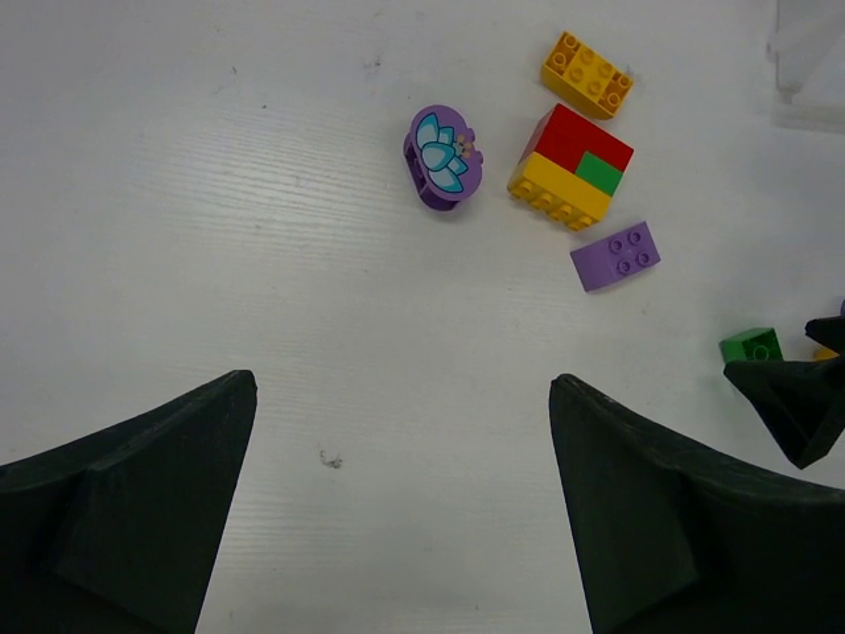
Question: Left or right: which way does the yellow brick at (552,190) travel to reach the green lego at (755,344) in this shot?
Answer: right

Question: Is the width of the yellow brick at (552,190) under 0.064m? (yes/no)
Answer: yes

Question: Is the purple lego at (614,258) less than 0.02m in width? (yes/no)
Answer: no

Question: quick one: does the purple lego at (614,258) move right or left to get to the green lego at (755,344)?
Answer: right

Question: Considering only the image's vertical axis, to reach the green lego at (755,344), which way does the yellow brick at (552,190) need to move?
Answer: down

